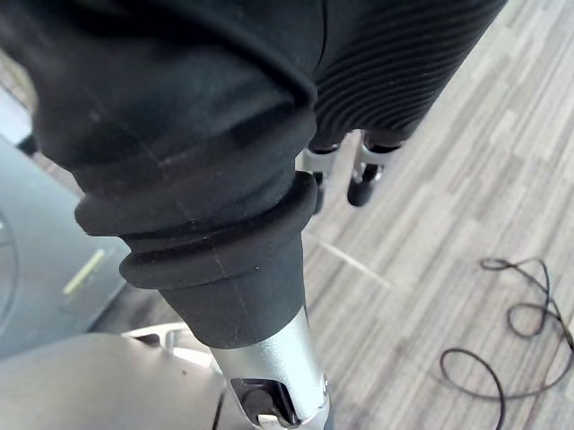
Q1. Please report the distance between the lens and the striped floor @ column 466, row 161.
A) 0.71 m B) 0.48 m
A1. A)

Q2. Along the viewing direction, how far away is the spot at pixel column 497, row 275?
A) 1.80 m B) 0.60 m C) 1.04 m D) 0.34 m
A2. B)

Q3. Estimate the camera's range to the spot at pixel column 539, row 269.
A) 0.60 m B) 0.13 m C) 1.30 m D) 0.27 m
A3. A)

